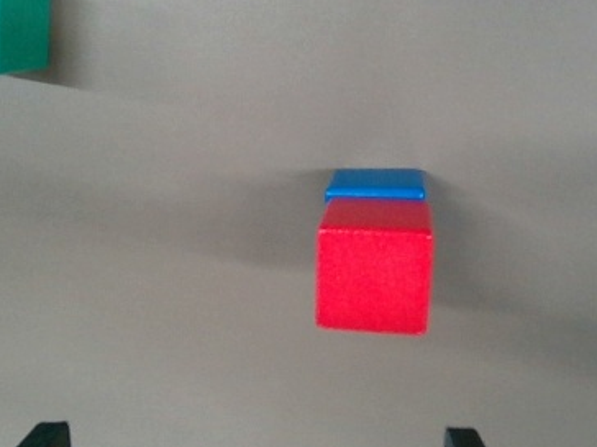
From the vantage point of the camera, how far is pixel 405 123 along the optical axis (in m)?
0.35

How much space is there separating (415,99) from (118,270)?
21.1 centimetres

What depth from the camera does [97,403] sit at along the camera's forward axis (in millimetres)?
435

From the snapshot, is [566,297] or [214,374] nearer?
[566,297]

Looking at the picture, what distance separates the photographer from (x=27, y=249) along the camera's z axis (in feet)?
1.34

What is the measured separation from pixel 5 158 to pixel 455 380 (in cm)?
30.9

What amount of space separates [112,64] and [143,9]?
0.04m

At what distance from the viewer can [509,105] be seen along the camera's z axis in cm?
33.5

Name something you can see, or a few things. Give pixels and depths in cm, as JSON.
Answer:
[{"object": "red block", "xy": [374, 280], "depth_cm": 27.6}, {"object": "blue block", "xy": [374, 185], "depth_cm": 32.2}]

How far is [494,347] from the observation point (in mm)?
377

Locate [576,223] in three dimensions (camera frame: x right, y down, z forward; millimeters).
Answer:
(153, 0, 348)

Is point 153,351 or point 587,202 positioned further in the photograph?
point 153,351

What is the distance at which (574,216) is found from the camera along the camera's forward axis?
0.35 m

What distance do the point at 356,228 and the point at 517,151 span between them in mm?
122

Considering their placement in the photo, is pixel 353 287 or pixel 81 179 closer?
pixel 353 287

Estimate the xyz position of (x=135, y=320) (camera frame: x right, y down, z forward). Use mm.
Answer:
(-105, 62, 411)

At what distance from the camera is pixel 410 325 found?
279 mm

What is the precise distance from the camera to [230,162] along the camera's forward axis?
370 millimetres
